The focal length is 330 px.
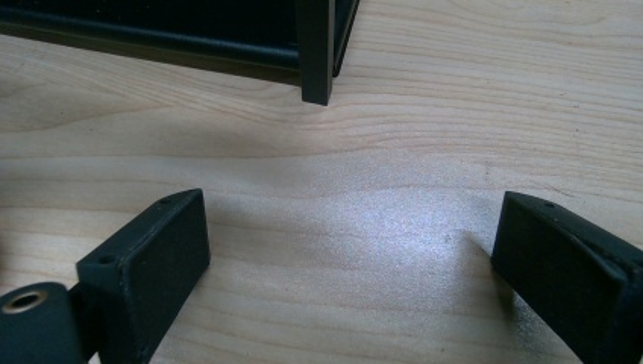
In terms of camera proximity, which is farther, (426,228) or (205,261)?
(426,228)

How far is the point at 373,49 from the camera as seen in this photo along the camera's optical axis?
167 millimetres

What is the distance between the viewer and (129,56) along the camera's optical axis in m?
0.17

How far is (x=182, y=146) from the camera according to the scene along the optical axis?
0.15 metres

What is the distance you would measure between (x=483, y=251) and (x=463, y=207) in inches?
0.75

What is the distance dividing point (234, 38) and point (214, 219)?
0.08m

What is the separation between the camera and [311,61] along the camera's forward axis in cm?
13.1

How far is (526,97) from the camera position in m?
0.15

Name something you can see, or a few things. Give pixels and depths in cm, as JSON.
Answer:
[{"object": "rack post", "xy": [316, 52], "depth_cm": 12.6}]

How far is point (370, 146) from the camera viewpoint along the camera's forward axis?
0.15 m

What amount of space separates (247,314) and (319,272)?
0.03m

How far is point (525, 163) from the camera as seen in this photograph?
14.3cm

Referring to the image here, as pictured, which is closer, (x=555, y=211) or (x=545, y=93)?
(x=555, y=211)

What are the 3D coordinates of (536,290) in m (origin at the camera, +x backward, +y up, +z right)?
(-0.081, -0.027, 0.053)

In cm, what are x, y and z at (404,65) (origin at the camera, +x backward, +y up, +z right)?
(-16.3, 5.7, 4.1)

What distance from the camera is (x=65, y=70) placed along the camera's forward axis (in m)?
0.17

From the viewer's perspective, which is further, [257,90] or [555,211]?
[257,90]

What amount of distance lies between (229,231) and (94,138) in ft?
0.26
